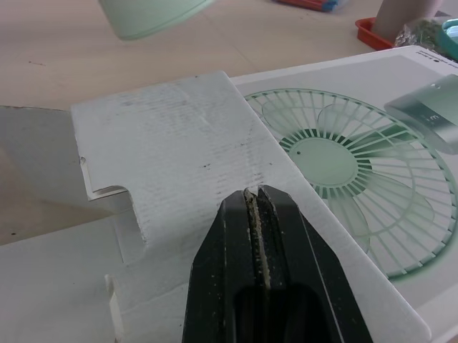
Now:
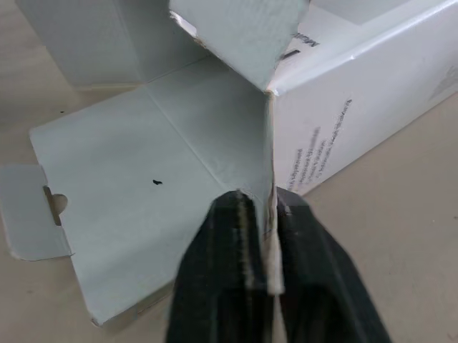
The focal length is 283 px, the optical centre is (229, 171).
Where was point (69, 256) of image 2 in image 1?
out of view
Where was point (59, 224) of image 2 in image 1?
out of view
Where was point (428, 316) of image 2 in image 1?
out of view
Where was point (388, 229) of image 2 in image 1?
out of view
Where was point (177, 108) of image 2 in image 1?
[141, 254]
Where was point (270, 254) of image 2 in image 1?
moved
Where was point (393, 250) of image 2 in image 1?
out of view
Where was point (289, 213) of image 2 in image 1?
on the gripper
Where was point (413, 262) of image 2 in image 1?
out of view
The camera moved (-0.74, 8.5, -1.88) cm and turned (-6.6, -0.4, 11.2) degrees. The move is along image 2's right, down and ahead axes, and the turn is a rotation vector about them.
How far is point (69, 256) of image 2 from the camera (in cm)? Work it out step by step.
Same point in image 1: out of view, so can't triangulate
Estimated depth: about 13.9 cm
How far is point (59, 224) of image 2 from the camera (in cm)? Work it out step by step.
Same point in image 1: out of view, so can't triangulate
Estimated depth: about 15.0 cm
